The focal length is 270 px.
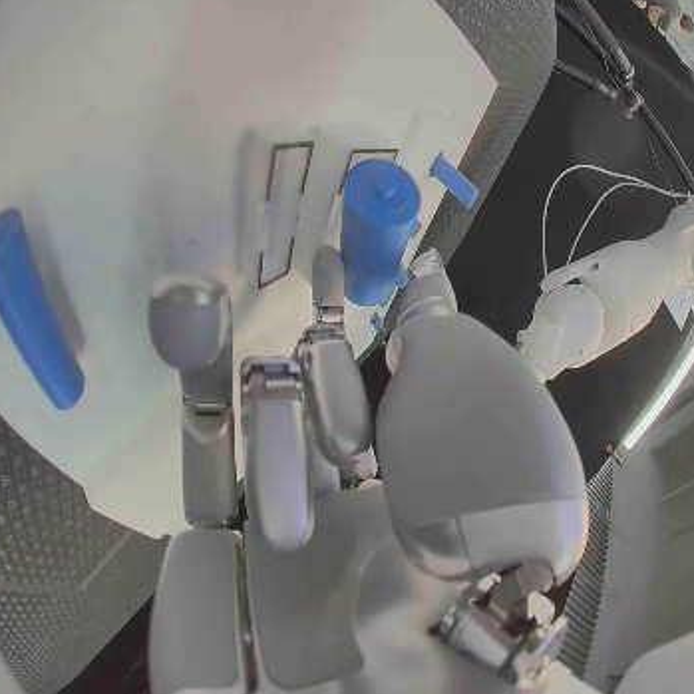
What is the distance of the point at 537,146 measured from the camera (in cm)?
45.5

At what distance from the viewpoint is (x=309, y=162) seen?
9.2cm

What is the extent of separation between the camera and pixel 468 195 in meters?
0.183

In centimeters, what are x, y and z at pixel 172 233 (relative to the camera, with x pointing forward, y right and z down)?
(7.9, -6.1, -3.0)

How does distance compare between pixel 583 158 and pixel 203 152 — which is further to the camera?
pixel 583 158

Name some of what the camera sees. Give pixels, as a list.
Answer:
- blue cylinder (376, 227)
- blue rod (26, 305)

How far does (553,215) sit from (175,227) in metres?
0.739

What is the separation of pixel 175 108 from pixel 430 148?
18.8 centimetres

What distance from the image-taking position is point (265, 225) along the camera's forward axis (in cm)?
10.0

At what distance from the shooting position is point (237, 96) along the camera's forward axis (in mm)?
66

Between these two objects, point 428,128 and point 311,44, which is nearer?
point 311,44

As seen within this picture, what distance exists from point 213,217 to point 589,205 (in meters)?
0.746

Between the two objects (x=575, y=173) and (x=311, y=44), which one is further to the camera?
(x=575, y=173)

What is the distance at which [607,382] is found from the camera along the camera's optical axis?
601mm

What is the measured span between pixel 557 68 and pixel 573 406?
0.825 m

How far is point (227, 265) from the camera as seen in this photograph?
110 mm

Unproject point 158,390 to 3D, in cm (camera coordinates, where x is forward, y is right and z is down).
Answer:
(11.6, -9.4, 1.8)

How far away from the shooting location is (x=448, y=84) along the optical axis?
0.142 meters
